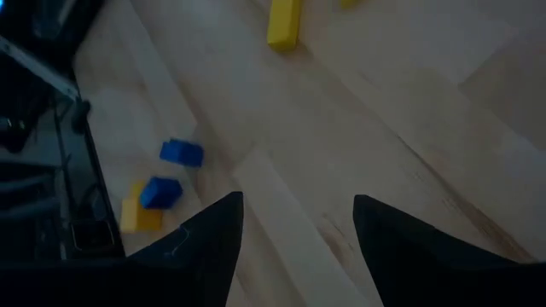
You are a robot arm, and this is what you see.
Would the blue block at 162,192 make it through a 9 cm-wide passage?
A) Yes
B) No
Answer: A
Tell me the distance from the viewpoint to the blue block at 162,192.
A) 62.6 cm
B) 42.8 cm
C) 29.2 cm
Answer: C
